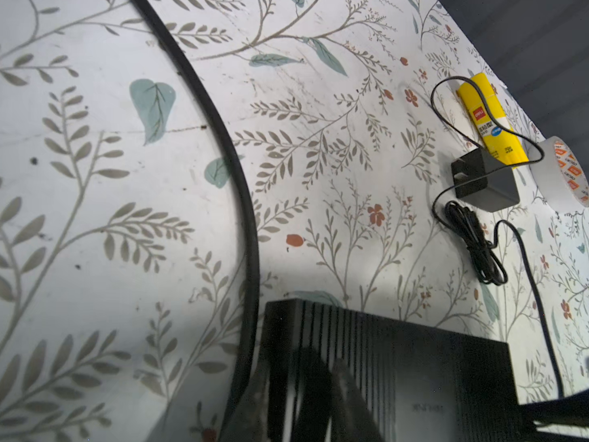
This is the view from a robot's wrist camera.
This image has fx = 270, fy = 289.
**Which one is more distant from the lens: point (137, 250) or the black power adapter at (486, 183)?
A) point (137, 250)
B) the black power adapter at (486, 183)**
B

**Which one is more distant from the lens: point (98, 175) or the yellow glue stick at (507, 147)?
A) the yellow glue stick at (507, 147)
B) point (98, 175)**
A

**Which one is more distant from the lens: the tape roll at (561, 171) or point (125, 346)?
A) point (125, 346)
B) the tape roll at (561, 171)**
B

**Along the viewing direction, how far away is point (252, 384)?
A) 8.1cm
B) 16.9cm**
A

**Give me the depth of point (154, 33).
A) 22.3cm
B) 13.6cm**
B

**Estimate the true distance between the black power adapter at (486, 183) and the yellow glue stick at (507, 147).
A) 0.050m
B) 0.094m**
B

